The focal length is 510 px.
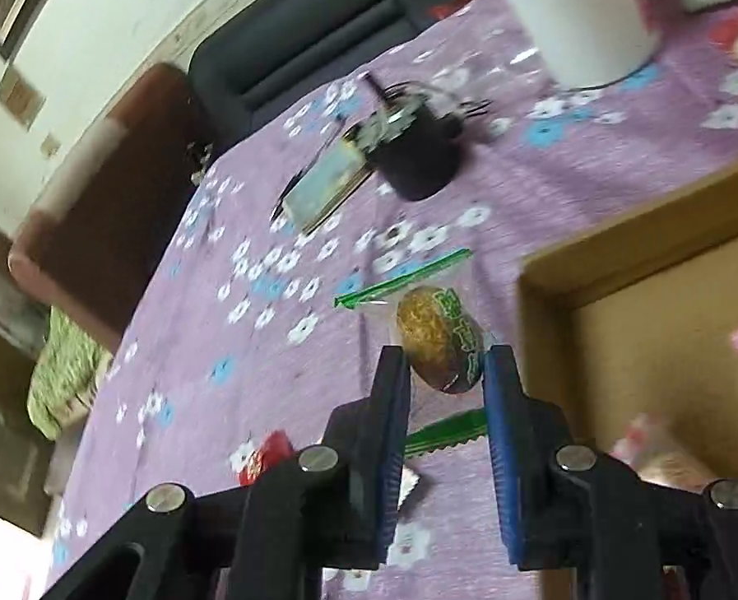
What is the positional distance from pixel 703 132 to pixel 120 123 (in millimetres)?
1703

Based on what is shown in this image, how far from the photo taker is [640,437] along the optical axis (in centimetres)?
15.2

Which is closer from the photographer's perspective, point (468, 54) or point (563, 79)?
point (563, 79)

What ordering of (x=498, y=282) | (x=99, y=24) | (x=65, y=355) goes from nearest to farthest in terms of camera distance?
(x=498, y=282), (x=99, y=24), (x=65, y=355)

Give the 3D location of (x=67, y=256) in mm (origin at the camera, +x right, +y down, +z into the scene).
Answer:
(-871, -90, 1264)

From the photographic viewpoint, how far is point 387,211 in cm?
36.3

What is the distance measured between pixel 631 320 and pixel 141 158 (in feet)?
5.379

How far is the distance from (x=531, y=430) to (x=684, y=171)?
0.193 m

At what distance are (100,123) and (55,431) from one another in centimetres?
160.8

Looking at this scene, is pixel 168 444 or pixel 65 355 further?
pixel 65 355

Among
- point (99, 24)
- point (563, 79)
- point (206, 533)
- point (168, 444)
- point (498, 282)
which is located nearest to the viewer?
point (206, 533)

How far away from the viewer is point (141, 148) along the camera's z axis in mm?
1516

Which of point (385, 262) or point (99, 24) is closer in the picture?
point (385, 262)

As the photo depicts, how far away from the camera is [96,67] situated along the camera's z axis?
1.787m

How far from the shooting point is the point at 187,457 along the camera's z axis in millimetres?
360

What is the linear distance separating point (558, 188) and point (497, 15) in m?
0.271

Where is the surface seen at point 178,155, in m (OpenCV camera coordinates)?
(-0.673, -0.474, 1.617)

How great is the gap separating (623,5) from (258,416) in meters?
0.353

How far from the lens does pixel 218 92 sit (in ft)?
5.015

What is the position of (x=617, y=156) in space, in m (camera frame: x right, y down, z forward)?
(0.134, -0.076, 0.242)

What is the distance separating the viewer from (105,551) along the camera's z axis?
0.206ft

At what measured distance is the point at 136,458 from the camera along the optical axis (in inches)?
16.00

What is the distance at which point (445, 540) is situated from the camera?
20.0 centimetres
